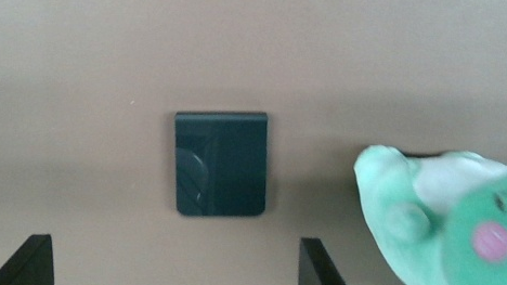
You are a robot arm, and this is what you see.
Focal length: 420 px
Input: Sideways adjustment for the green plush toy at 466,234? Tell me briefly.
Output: About 14.0 cm to the right, I think.
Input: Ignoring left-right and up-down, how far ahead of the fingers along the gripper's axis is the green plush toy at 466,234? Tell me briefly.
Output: Approximately 4.0 cm.
